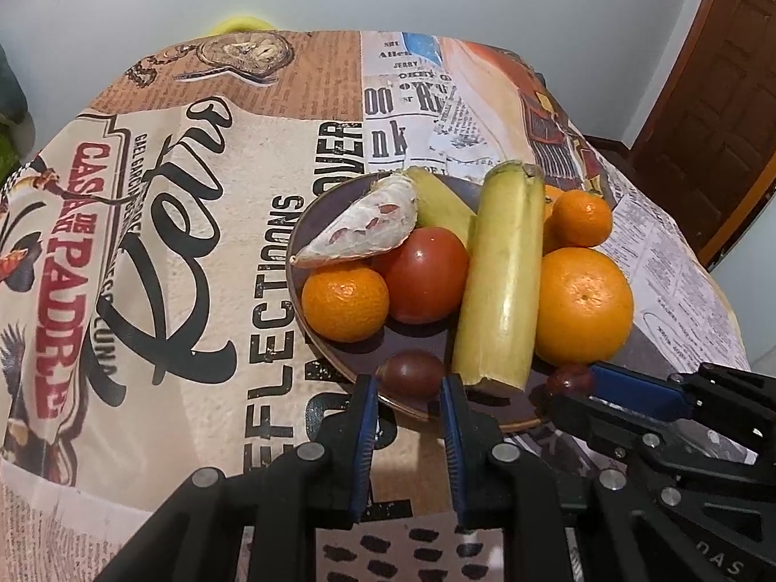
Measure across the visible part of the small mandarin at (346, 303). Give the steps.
Real size ~ 3.6 cm
Endpoints: (301, 303), (389, 303)
Apparent size = 389 - 301 = 88 px
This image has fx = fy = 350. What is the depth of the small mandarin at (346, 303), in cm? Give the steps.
Depth = focal length * real size / apparent size = 350 * 3.6 / 88 = 14.3 cm
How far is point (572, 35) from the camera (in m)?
1.131
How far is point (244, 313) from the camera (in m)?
0.168
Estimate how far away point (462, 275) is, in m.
0.161
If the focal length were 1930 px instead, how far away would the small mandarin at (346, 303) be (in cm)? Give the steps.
Depth = focal length * real size / apparent size = 1930 * 3.6 / 88 = 79.0 cm
